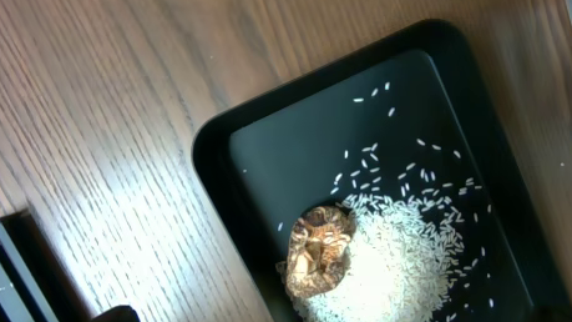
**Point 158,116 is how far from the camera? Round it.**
Depth: 29 centimeters.

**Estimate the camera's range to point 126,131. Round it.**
Estimated at 29 centimeters.

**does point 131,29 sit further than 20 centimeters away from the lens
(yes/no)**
yes

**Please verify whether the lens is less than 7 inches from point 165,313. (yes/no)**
no

